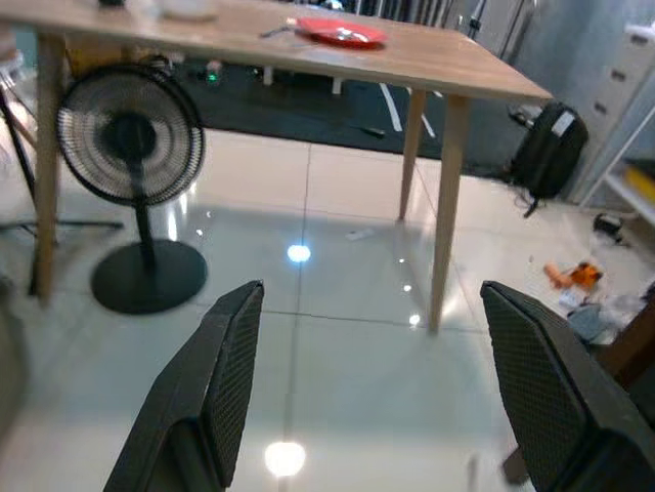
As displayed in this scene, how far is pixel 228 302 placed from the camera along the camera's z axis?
9.5 centimetres

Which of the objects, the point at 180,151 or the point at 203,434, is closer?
the point at 203,434

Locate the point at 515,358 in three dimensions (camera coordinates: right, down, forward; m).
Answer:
(0.041, 0.026, 0.089)

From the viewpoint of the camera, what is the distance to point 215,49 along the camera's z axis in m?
0.69

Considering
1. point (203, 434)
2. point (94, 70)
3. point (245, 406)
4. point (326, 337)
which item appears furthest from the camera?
point (326, 337)

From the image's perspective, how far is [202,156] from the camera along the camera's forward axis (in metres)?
0.98

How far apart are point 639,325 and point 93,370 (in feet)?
3.27

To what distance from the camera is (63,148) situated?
0.83 metres

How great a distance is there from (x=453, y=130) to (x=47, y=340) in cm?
99.2

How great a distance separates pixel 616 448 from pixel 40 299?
1192 mm

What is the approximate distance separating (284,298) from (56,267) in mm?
605

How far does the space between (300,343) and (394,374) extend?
0.24 metres

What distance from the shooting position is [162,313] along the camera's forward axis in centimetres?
103.6

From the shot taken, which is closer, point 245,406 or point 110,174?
point 245,406

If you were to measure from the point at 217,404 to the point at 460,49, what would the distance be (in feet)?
3.57

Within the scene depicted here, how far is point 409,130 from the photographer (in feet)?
4.24

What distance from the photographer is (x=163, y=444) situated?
0.06m

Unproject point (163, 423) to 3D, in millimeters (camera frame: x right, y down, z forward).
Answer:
(-25, 29, 65)

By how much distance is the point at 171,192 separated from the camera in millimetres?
945

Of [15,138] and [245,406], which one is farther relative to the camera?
[15,138]

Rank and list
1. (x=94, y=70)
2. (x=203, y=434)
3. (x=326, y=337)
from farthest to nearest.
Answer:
(x=326, y=337), (x=94, y=70), (x=203, y=434)

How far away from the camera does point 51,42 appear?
0.77 metres

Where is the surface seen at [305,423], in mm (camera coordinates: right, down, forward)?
(-43, 385, 864)
